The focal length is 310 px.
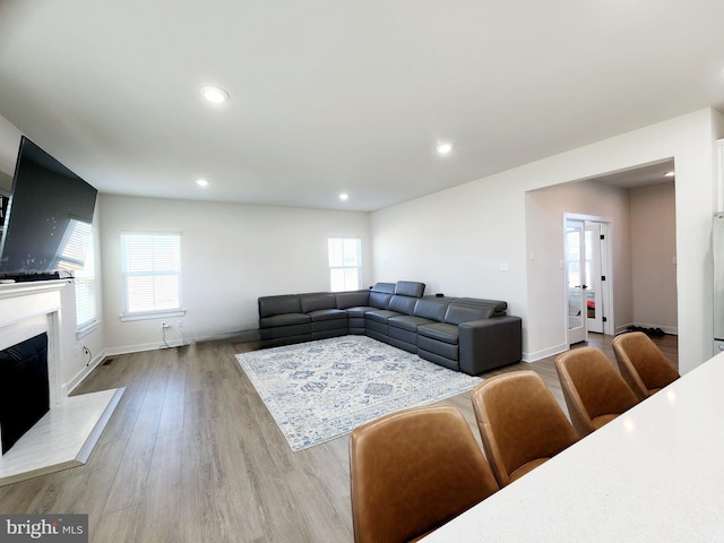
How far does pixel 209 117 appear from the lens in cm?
248

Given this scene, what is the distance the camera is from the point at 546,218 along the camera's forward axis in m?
4.26

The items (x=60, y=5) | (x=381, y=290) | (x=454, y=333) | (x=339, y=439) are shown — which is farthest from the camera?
(x=381, y=290)

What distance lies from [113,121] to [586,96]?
146 inches

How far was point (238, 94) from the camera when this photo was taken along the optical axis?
2.18 metres

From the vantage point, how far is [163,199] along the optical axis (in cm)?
523

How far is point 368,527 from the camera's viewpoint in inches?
32.3

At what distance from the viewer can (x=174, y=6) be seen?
1449mm

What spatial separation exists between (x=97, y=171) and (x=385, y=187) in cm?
375

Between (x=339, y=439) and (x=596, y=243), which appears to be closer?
(x=339, y=439)

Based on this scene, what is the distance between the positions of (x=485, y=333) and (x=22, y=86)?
4.54m

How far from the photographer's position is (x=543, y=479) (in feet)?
2.41

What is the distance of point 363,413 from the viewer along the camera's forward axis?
2812mm

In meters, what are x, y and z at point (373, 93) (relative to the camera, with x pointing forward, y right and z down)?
(2.22, 0.09, -1.28)

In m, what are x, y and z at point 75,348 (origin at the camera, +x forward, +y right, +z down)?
(3.75, -3.47, 0.94)

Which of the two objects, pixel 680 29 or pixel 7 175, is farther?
pixel 7 175

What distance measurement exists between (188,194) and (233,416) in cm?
371

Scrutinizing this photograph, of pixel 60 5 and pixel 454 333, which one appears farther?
pixel 454 333

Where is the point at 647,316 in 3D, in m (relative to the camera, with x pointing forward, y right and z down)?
(5.49, 5.06, 0.79)

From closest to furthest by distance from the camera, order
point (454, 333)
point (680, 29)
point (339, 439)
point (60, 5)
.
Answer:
point (60, 5)
point (680, 29)
point (339, 439)
point (454, 333)

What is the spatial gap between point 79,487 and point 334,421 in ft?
5.61

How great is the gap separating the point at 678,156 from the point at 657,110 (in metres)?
0.49

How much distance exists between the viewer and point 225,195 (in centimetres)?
513
